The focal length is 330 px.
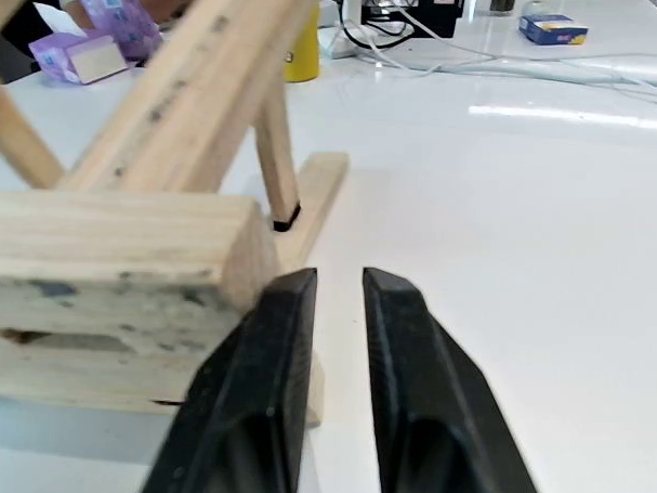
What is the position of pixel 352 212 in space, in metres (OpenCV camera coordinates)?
(0.020, -0.028, 0.283)

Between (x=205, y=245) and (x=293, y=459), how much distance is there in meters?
0.047

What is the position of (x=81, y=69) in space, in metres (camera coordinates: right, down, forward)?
(-0.423, -0.301, 0.580)

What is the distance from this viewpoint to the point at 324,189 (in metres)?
0.291

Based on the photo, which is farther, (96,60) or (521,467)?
(96,60)

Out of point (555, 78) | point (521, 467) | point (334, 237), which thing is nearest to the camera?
point (521, 467)

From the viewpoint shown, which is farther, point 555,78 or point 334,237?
point 555,78

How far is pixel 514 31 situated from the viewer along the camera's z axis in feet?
2.053

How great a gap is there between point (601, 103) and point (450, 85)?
0.586ft

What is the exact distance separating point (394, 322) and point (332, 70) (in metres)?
0.566

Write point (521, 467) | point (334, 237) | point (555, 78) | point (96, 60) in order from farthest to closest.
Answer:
point (96, 60)
point (555, 78)
point (334, 237)
point (521, 467)

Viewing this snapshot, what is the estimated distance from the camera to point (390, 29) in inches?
25.01

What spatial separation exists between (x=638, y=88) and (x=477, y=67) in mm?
201

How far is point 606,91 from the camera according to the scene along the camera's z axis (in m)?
0.413

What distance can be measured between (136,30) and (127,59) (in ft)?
0.175

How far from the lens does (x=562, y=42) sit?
549 millimetres

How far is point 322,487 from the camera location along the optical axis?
0.139 meters

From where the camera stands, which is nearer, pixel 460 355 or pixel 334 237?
pixel 460 355

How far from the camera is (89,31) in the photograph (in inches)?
23.52

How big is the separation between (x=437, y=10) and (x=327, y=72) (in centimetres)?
24.4

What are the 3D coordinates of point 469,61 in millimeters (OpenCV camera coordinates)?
(221, -289, 534)

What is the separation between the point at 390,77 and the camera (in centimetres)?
51.1

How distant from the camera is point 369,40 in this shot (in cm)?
58.7
